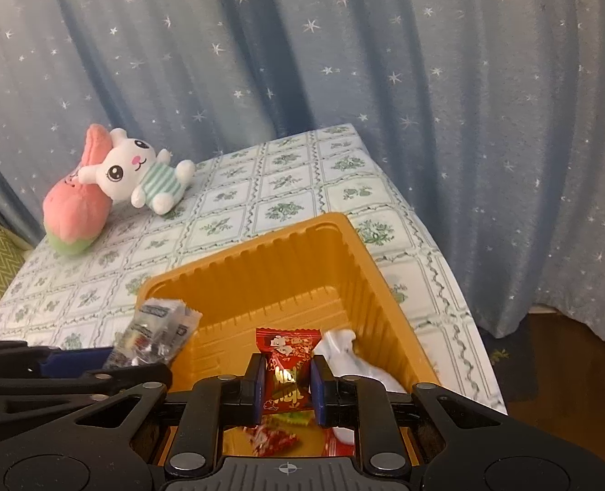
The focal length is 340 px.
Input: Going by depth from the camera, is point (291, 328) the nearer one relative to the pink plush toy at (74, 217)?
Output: yep
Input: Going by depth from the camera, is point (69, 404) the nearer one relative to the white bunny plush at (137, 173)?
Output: yep
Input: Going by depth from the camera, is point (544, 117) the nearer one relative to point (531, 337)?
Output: yep
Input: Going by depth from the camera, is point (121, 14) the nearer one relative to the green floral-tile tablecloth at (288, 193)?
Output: nope
